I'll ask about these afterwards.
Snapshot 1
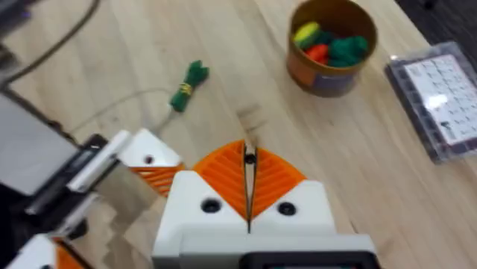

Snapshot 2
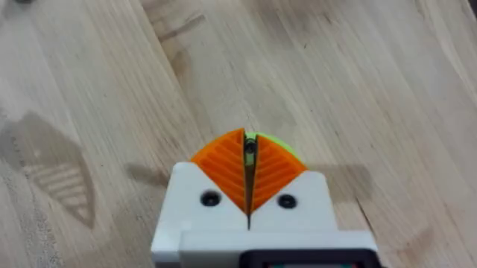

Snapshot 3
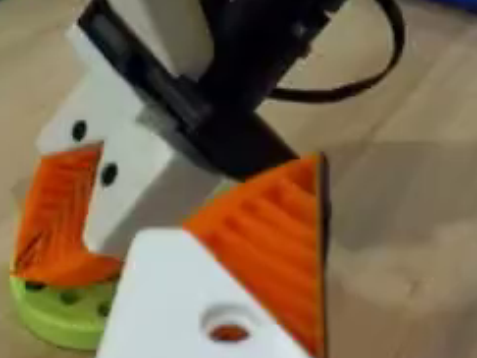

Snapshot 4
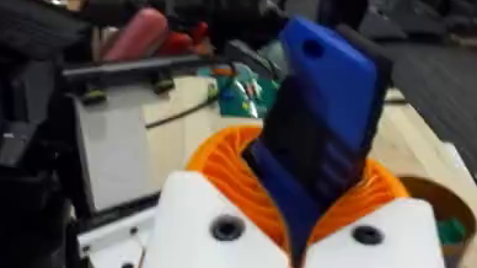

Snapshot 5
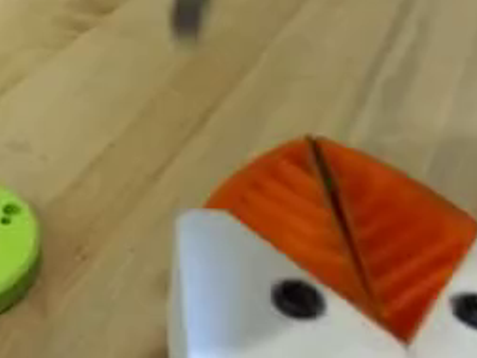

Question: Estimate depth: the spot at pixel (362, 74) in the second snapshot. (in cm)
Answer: 24.4 centimeters.

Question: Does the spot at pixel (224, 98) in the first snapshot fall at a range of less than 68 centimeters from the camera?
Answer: Yes.

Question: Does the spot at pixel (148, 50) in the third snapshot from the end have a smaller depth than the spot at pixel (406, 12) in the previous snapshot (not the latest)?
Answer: Yes.

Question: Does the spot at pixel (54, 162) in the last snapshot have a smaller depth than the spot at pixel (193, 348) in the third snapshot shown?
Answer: No.

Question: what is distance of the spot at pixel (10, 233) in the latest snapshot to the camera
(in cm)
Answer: 35.2 centimeters.

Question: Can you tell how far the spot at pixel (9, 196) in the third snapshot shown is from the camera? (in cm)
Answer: 42.9 centimeters.

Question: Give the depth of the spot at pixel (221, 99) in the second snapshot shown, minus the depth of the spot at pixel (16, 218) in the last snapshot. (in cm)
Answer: -12.9 centimeters.

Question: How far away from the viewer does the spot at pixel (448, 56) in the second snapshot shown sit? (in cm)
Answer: 25.3 centimeters.

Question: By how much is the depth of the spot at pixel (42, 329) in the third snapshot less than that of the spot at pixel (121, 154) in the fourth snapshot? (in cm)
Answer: 6.7 centimeters.

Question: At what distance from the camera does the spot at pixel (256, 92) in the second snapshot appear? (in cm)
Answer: 23.5 centimeters.

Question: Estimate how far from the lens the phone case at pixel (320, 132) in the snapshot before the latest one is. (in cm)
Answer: 16.4 centimeters.

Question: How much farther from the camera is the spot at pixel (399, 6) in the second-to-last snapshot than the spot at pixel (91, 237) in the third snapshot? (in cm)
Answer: 361.8 centimeters.

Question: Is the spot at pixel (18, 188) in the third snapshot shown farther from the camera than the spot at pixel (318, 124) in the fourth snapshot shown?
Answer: Yes.

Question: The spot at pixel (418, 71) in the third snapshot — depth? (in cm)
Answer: 54.2 centimeters.

